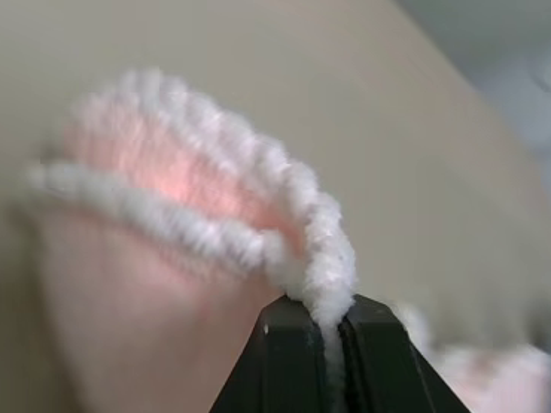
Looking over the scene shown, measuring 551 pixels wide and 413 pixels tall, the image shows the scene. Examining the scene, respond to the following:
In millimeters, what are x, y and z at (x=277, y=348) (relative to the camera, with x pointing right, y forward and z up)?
(0, 71, -17)

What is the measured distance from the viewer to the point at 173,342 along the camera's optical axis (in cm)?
11.0

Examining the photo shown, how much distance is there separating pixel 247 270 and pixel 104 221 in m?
0.036

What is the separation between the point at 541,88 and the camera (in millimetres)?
954

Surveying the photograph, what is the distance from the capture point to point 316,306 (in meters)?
0.082

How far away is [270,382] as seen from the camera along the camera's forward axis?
0.066m

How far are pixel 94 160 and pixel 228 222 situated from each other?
0.124 feet

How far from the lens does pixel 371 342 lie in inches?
2.89

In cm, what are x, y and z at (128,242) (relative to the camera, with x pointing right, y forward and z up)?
(-2.9, 11.4, -0.7)

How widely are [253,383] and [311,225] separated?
3.3cm

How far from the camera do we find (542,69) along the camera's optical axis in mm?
959

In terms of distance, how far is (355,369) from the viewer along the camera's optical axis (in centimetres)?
7.0

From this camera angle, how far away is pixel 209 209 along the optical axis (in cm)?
10.6

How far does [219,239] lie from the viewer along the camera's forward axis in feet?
0.329

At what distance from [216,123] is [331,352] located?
5.4 centimetres

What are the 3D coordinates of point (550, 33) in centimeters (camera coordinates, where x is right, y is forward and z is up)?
(42.9, 95.5, 26.9)
